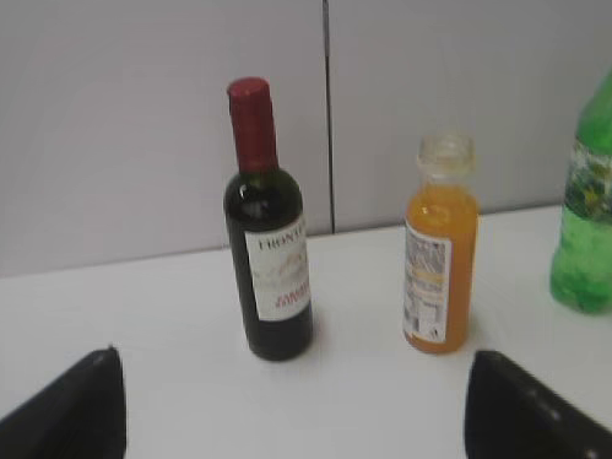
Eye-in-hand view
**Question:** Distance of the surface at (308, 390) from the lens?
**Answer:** 48.6 centimeters.

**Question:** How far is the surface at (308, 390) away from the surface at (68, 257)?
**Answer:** Around 30.4 centimeters, point to point.

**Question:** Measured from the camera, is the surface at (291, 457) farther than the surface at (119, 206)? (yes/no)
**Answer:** No

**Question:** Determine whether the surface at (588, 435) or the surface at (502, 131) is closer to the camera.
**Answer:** The surface at (588, 435), I think.

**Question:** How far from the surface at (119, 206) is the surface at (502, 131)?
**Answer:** It's about 39.6 centimeters.

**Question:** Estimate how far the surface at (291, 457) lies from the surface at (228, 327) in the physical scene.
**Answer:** It's about 14.7 centimeters.

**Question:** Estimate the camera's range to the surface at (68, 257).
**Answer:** Close to 62.4 centimeters.

